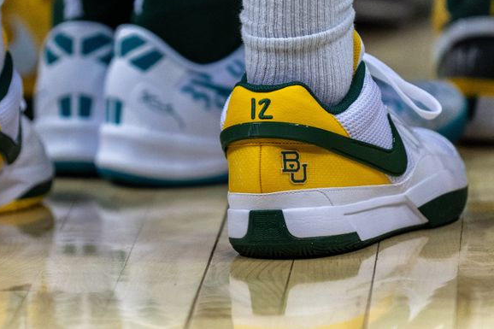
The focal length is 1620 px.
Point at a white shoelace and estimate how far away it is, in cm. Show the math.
Position in the image: (404, 88)
Edges: (363, 56), (438, 114)
Span in the image = sqrt((438 - 363)^2 + (114 - 56)^2) = 95 px
Physical span ≈ 6.9 cm
Distance from the camera = focal length * physical span / span in the image = 1620 * 6.9 / 95 = 117.7 cm
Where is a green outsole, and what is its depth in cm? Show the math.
Position in the image: (293, 247)
Edges: (233, 247), (462, 211)
Span in the image = sqrt((462 - 233)^2 + (247 - 211)^2) = 232 px
Physical span ≈ 15.7 cm
Distance from the camera = focal length * physical span / span in the image = 1620 * 15.7 / 232 = 109.6 cm
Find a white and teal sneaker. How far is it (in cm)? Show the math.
Position in the image: (162, 114)
Edges: (162, 42), (162, 184)
Span in the image = 184 - 42 = 142 px
Physical span ≈ 11.7 cm
Distance from the camera = focal length * physical span / span in the image = 1620 * 11.7 / 142 = 133.5 cm
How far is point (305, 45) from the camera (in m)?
1.09
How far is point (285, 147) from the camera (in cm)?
108.6
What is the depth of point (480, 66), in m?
1.45
